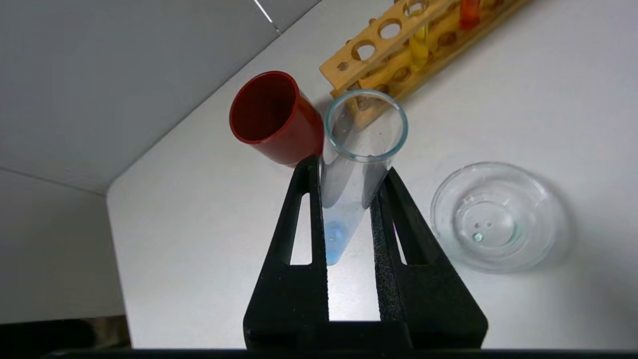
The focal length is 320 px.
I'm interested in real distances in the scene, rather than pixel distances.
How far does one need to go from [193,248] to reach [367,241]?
23.8cm

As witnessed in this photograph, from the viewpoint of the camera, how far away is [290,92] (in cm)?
35.5

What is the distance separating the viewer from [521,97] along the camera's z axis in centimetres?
31.0

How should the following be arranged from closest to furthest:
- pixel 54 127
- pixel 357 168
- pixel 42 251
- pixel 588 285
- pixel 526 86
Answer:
pixel 357 168 → pixel 588 285 → pixel 526 86 → pixel 54 127 → pixel 42 251

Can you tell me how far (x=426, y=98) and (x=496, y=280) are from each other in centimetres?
19.3

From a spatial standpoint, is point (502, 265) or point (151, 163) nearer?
point (502, 265)

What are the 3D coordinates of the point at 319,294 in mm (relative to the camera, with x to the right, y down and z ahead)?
(1, 27, 75)

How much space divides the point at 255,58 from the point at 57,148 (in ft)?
1.034

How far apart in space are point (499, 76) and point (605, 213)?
156 millimetres

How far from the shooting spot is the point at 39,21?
33.8 cm

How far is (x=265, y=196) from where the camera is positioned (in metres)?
0.401

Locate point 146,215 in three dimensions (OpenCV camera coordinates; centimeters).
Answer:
(-25.5, 5.8, 48.3)

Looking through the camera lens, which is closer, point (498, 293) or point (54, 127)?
point (498, 293)

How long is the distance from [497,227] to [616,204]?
8.7cm

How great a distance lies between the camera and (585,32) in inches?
12.02

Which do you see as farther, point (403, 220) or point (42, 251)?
point (42, 251)

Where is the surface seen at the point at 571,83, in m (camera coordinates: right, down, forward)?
(0.238, -0.087, 0.296)

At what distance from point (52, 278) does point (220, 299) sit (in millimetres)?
542

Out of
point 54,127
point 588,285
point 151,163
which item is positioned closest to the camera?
point 588,285

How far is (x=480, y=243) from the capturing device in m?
0.285

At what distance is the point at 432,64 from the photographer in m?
0.346

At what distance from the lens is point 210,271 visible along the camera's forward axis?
1.320ft

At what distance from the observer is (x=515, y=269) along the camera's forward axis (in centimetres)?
26.8
